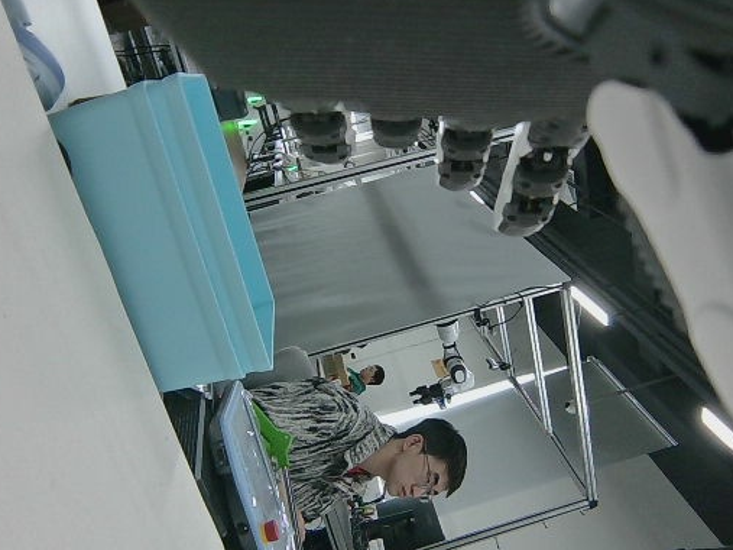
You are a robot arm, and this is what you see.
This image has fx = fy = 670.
How far from the camera would you say the spot at pixel (262, 366) is?
=> 728 millimetres.
Quick one: how much further out is the spot at pixel (161, 91) than the spot at pixel (645, 104)?
=> 556 millimetres.
I want the depth gap: how far behind the spot at pixel (557, 83) is the spot at pixel (26, 392)?
=> 372 millimetres.
